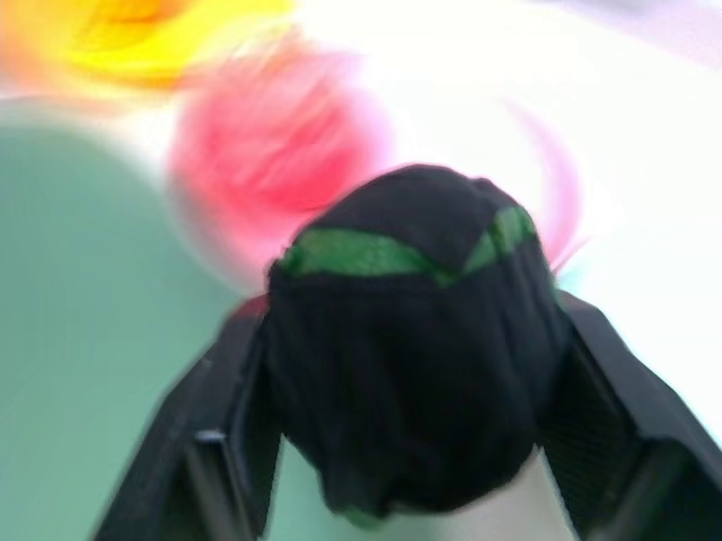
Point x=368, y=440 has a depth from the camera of 0.06 m.
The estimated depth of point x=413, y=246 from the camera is 0.06 m.
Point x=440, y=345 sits 0.06 m from the camera.
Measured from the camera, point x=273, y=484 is 0.07 m away.
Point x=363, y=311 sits 0.06 m from the camera.
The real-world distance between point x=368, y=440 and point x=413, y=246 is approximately 0.03 m.
